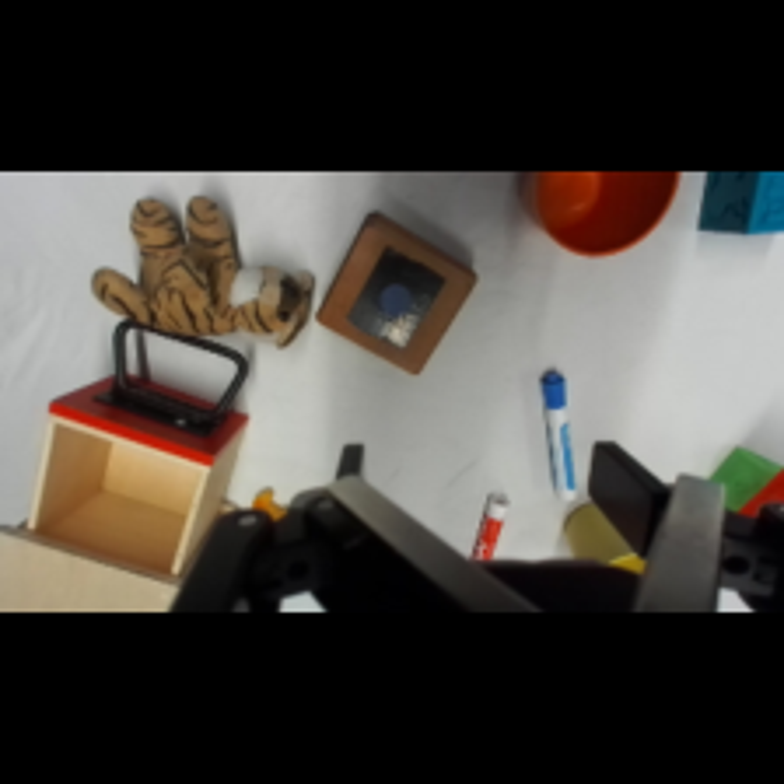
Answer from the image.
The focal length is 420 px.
With x increasing to the right across the image, is the x-coordinate of the orange cup greater than that of the blue cube at (740, 201)?
no

Suppose a straight sweep across the picture passes the blue cube at (740, 201) and then the striped plush tiger. Does it end on the right or left side?
left

Which half of the photo, left or right, would you crop off to get rid of the striped plush tiger?
left

Suppose the wooden block at (386, 243) slid a tiny bit left within the picture. Would its on-screen distance from the orange cup grow?
yes

